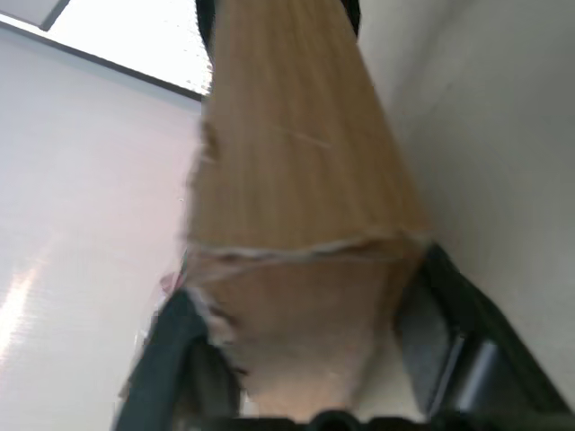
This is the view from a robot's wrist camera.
From the camera, how far is the spot at 3,329?

0.520 metres

From the camera, how far is the spot at 38,349?

0.518 metres

From the camera, how far is the spot at 49,292?

0.568 metres

From the camera, how far is the spot at 144,37?

0.818 metres

From the camera, how far is the spot at 434,273?

0.072 metres

From the camera, how far is the spot at 130,22?

0.798 metres

depth of the spot at 29,286

0.563 metres

